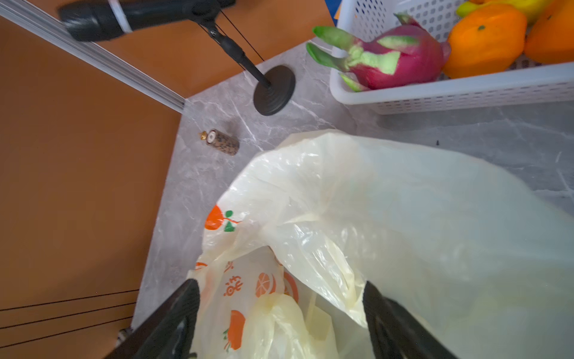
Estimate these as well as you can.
In the image, the sideways direction toward the white perforated basket at [466, 89] for the gripper is right.
With respect to the dragon fruit at [400, 61], the fingertips show up on the left side of the frame.
The vertical direction in the image that takes the gripper toward the white perforated basket at [466, 89] is up.
